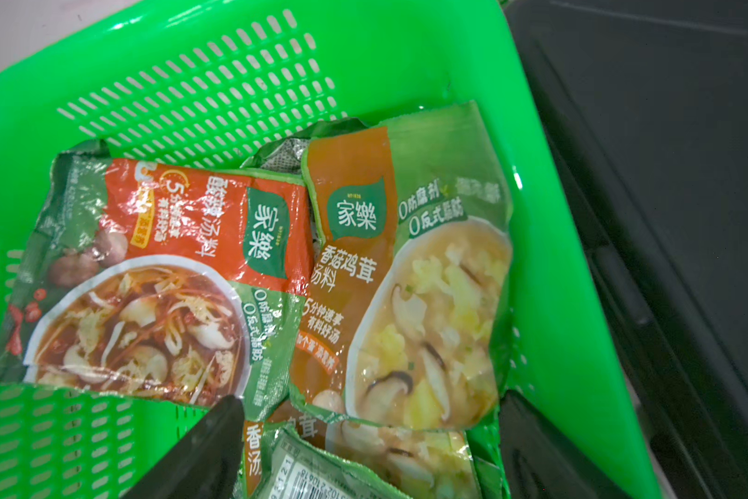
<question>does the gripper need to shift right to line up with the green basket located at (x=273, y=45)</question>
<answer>no</answer>
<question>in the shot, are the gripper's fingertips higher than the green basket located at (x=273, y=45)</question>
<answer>no</answer>
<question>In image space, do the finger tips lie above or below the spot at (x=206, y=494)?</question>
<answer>above</answer>
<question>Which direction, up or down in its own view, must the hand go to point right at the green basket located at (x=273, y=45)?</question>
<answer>up</answer>
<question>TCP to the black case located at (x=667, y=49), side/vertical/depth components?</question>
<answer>0.108 m right, 0.092 m up, 0.067 m forward</answer>
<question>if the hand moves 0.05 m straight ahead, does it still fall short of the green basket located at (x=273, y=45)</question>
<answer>yes</answer>
